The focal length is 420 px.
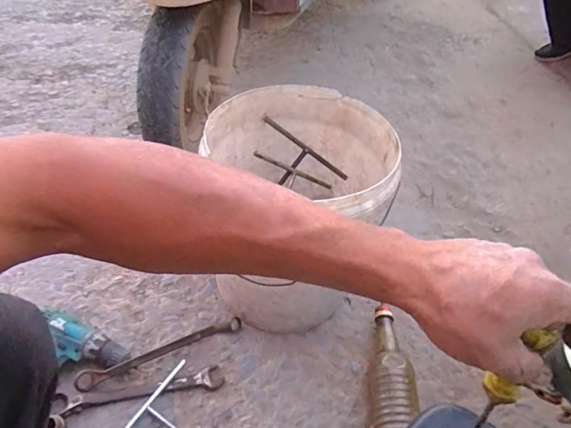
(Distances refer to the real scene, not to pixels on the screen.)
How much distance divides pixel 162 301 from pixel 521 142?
4.106 feet

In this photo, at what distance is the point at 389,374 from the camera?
694 millimetres

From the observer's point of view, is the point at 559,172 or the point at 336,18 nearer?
the point at 559,172

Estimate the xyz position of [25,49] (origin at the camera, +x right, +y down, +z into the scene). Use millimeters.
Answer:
(-970, -615, 1549)

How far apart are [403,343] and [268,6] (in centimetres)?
94.9

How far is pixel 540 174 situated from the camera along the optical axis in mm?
1299

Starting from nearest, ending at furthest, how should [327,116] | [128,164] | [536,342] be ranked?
[128,164] → [536,342] → [327,116]

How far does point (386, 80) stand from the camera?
64.92 inches

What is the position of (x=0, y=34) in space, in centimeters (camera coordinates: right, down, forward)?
(-111.0, -69.9, 161.4)

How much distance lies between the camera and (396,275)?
26.0cm

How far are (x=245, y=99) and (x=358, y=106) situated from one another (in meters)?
0.201

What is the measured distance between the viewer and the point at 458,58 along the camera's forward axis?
1937 millimetres

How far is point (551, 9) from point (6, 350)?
7.529ft

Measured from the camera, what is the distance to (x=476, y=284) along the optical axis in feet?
0.867

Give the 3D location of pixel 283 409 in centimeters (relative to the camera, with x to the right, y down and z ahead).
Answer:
(-0.4, 32.4, 70.0)

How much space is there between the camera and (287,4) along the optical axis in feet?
3.938

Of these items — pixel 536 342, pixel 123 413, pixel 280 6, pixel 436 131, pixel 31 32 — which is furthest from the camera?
pixel 31 32

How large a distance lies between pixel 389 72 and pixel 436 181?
2.260 feet

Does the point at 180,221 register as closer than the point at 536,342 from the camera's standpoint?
Yes

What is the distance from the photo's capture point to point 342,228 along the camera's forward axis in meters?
0.266

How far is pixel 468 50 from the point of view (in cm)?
200.3

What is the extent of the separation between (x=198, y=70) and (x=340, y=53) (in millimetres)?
990

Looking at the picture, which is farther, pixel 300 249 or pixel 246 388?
pixel 246 388
